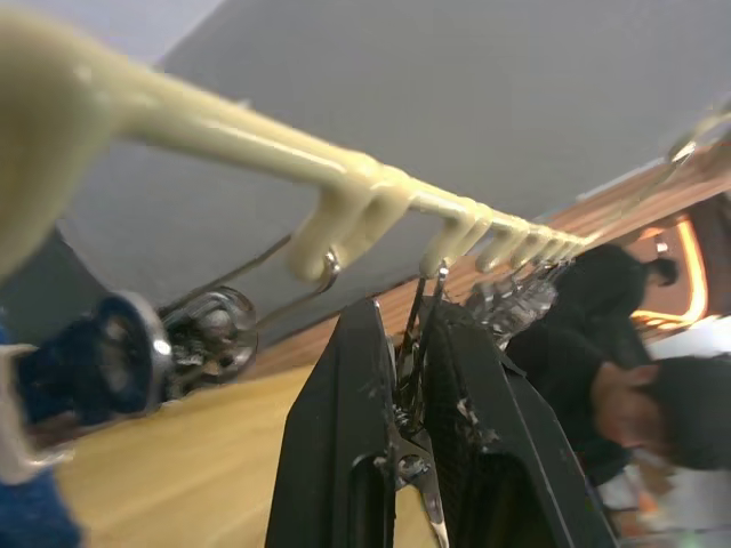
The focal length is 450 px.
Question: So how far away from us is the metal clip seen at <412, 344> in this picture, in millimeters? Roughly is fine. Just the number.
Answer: 86

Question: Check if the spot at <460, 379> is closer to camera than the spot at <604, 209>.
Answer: yes

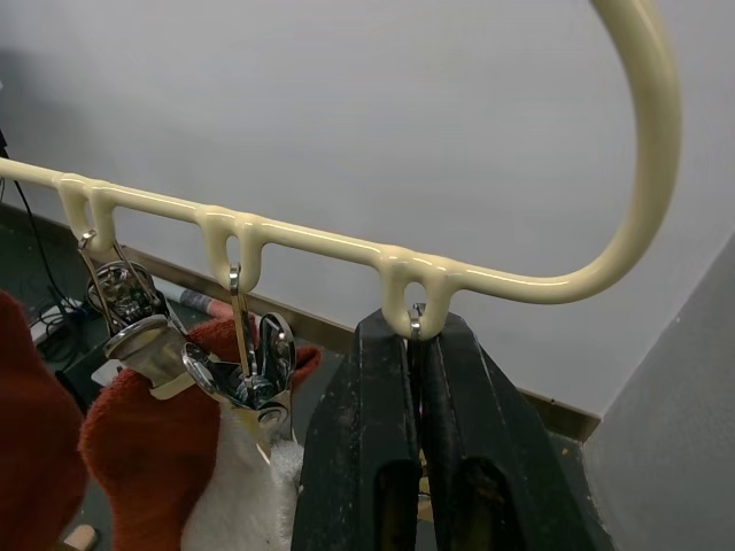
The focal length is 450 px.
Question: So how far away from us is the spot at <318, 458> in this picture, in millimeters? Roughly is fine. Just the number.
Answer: 63

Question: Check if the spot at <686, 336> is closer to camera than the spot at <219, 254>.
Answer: no

